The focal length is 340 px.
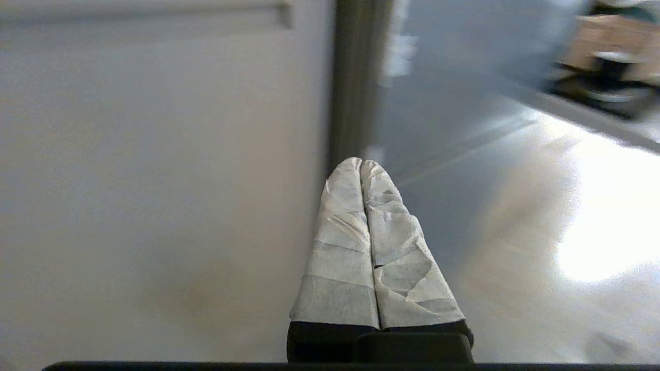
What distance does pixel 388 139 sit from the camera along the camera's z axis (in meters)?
0.545

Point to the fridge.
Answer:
(443,119)

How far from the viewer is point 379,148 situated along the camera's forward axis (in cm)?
55.1

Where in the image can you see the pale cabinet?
[154, 181]
